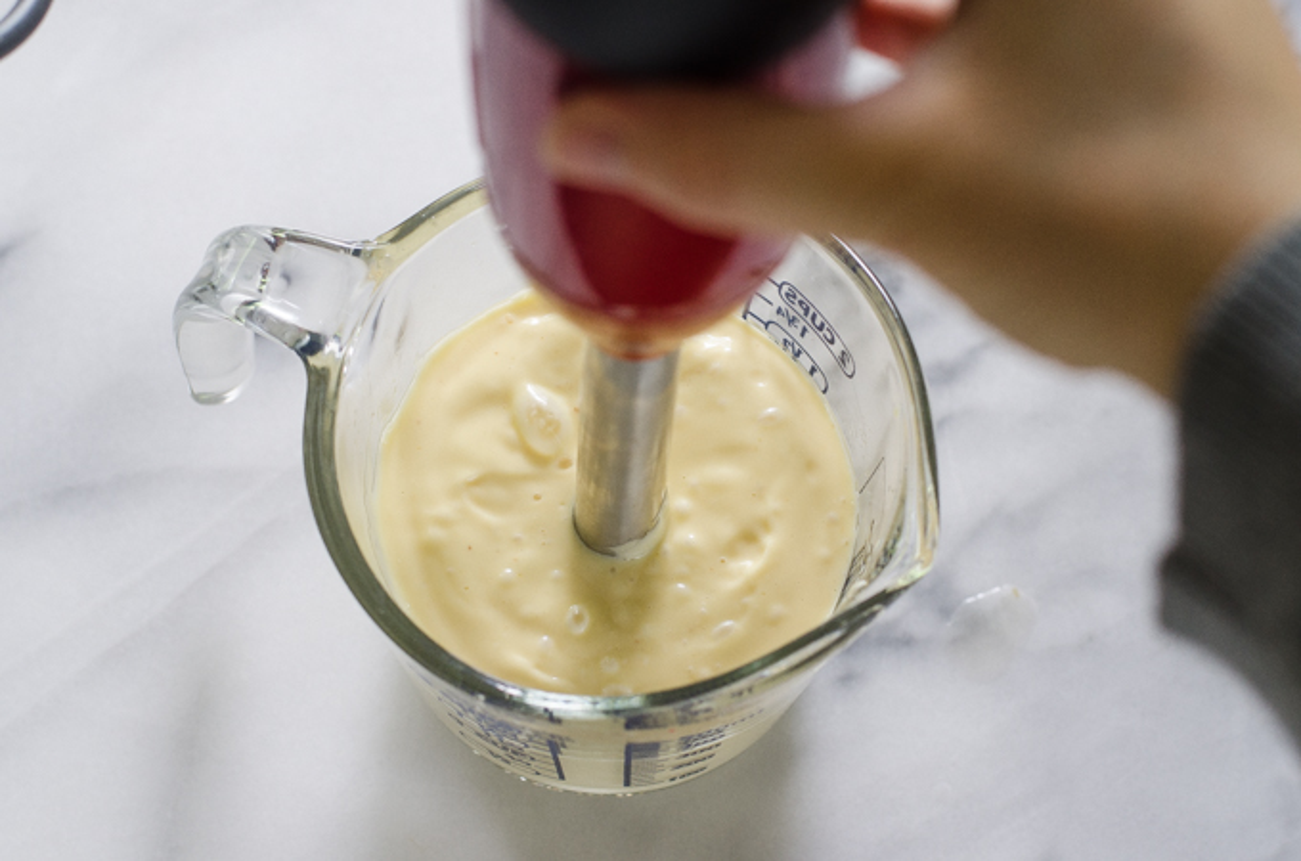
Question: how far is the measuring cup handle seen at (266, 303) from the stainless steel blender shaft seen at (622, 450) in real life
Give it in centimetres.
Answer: 8.2cm

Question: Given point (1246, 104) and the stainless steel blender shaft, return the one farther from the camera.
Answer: The stainless steel blender shaft

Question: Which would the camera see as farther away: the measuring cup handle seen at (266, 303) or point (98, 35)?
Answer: Point (98, 35)

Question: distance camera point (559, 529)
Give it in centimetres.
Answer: 40.2cm

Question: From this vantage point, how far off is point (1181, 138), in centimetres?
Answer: 28.0cm

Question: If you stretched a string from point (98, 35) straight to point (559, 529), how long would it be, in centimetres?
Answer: 20.8cm

